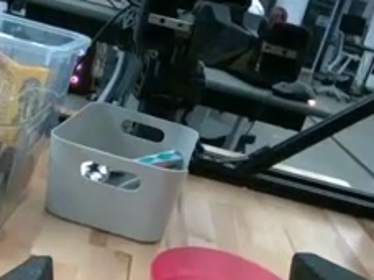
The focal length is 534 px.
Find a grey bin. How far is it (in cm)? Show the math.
Location: (118, 171)
Edges: (48, 149), (180, 189)
Span in pixels = sqrt((180 - 48)^2 + (189 - 149)^2) = 138 px
Physical span: about 13.3 cm
Distance from the camera = focal length * physical span / span in pixels = 534 * 13.3 / 138 = 51.5 cm
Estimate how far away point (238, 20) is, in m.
0.529
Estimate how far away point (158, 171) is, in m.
0.498
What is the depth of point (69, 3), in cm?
119.8
